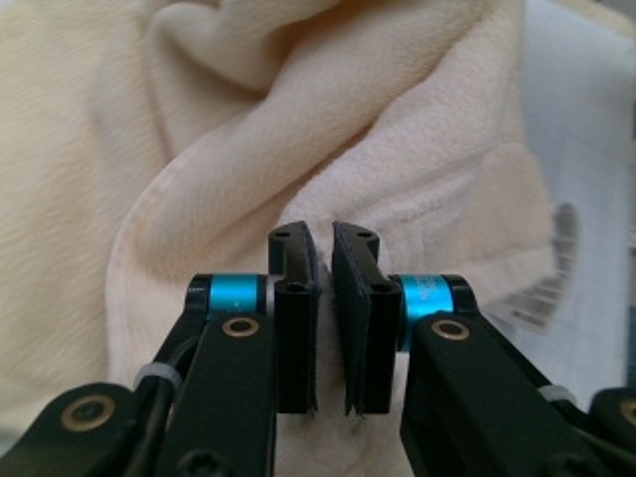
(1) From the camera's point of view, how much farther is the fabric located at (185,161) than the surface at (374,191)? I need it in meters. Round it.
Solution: 0.06
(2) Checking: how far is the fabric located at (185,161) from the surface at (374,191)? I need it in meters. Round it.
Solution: 0.10
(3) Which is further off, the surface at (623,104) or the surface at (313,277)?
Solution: surface at (623,104)
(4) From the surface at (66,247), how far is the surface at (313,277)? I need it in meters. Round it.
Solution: 0.14
